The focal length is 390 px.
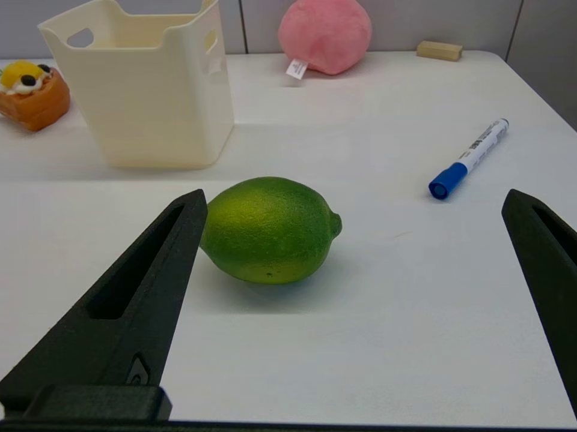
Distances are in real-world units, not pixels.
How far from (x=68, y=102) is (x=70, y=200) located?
0.188 m

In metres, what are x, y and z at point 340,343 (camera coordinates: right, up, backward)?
(0.029, -0.071, -0.213)

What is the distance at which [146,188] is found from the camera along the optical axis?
34.4cm

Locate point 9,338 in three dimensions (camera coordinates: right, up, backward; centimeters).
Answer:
(-16.1, -7.1, -23.7)

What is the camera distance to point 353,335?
0.216 meters

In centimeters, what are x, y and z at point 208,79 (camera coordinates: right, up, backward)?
(-6.5, 11.3, -32.6)

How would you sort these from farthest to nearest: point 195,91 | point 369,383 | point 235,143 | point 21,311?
point 235,143 > point 195,91 > point 21,311 > point 369,383

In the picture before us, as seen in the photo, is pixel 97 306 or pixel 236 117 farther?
pixel 236 117

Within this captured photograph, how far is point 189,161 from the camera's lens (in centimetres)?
35.8

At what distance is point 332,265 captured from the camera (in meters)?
0.258

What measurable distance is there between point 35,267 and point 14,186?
125 millimetres

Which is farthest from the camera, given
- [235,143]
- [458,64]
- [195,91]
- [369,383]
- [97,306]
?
[458,64]

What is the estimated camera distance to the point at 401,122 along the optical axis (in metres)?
0.407

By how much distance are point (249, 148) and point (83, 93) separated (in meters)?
0.144

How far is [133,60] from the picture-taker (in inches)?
11.59

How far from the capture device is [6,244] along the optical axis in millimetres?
303

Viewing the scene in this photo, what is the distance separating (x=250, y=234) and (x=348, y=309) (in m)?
0.074

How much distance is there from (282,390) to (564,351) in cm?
14.0

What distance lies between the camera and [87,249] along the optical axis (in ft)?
0.952

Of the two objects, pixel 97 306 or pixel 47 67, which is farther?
pixel 47 67

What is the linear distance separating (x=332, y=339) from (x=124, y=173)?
0.253 meters

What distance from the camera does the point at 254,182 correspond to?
9.28 inches

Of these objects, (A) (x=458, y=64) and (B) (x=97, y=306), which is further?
(A) (x=458, y=64)
